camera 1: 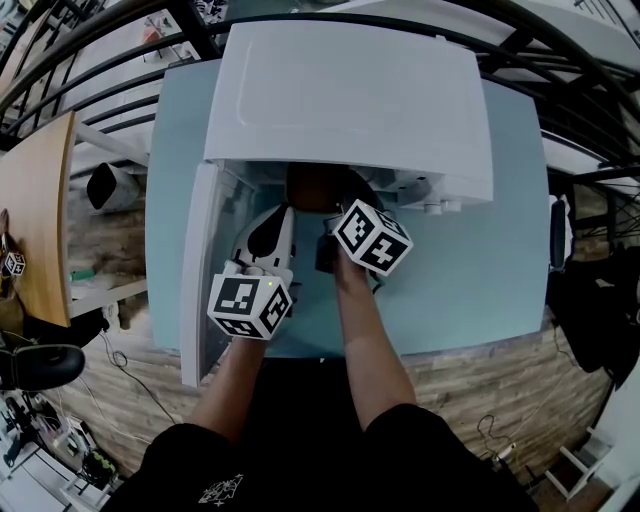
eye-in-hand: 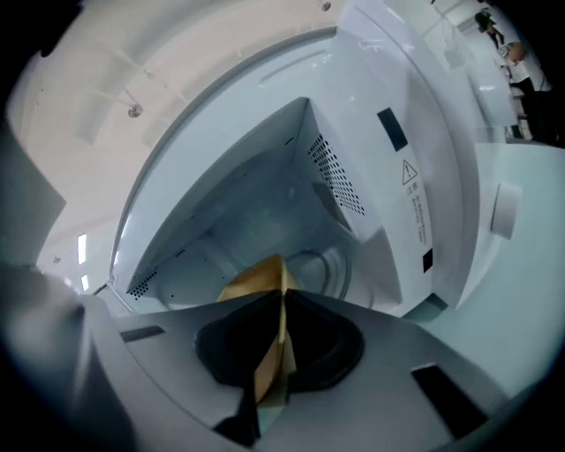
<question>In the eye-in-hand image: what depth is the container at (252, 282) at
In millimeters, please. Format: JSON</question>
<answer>{"result_mm": 176}</answer>
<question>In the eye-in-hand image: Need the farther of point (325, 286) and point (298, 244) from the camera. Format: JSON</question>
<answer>{"result": "point (298, 244)"}</answer>
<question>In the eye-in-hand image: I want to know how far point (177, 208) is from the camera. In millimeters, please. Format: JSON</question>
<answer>{"result_mm": 69}</answer>
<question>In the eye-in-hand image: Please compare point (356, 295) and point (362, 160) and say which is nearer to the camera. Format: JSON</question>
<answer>{"result": "point (362, 160)"}</answer>
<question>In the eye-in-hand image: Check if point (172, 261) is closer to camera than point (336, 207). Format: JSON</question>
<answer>{"result": false}</answer>
